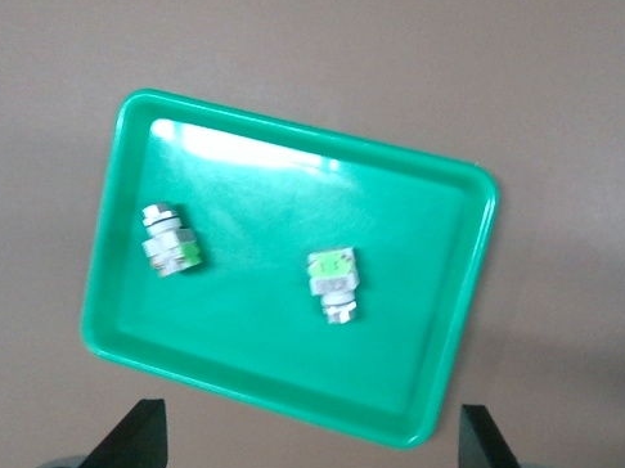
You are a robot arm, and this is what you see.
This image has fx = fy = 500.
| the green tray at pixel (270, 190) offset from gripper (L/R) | 5.7 cm to the left |
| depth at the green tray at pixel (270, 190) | 45.3 cm |
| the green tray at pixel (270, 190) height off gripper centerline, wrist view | 8.5 cm up |
